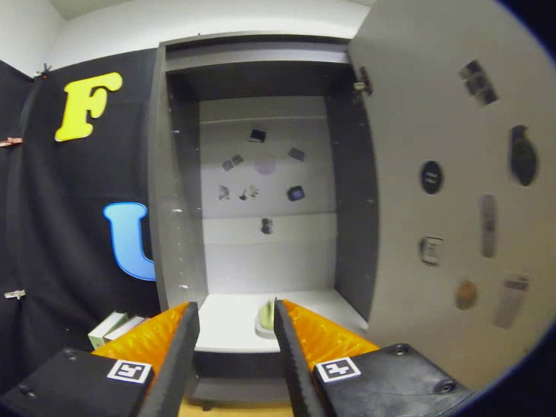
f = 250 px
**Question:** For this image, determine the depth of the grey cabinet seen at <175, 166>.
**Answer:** About 40.2 cm from the camera.

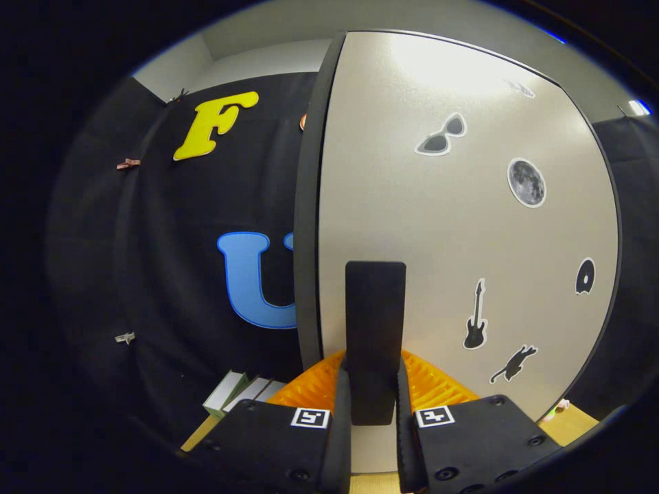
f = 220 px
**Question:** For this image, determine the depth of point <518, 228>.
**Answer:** About 11.2 cm from the camera.

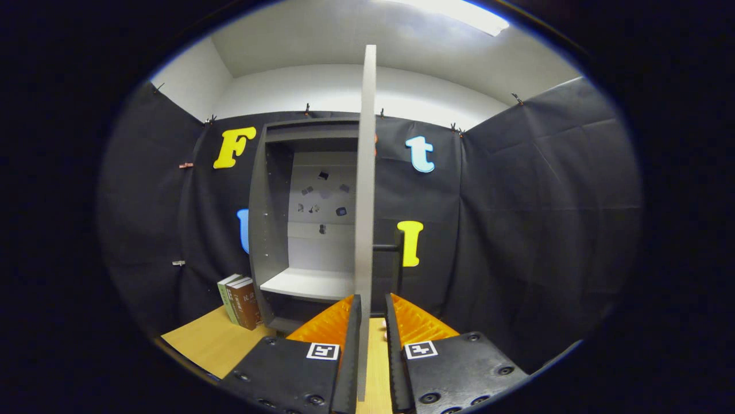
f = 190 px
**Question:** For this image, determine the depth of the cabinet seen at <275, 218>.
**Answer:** About 65.2 cm from the camera.

